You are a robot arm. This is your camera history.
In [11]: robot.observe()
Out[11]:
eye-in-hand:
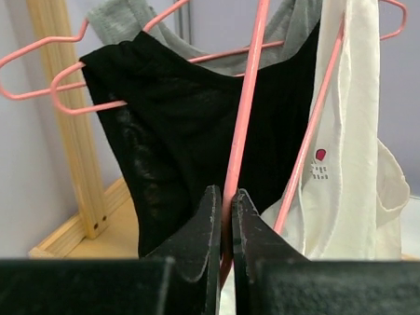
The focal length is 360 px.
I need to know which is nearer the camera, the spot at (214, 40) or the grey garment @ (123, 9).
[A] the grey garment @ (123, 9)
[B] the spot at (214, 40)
[A]
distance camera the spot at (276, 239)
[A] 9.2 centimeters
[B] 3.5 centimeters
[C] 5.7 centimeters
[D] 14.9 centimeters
[A]
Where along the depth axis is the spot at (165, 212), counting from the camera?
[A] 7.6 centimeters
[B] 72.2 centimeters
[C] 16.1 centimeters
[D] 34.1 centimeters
[D]
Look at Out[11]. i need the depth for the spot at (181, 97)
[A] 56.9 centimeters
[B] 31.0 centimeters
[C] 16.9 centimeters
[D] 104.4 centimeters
[B]
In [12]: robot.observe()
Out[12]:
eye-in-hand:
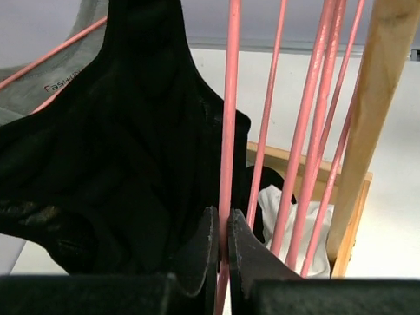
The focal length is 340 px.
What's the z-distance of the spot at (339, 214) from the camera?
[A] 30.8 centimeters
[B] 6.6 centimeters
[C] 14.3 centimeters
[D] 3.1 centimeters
[A]
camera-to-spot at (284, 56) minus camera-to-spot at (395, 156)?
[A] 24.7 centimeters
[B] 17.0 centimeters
[B]
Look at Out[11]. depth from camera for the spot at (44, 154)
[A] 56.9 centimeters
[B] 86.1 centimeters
[A]
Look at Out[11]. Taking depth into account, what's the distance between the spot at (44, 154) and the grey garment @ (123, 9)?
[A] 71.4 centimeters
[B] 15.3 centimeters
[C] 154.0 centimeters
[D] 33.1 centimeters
[D]
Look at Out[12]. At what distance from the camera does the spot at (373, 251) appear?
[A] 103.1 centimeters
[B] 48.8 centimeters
[B]
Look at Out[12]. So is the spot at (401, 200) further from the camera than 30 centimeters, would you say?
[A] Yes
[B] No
[A]
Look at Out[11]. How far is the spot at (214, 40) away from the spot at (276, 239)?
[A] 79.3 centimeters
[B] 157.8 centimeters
[A]
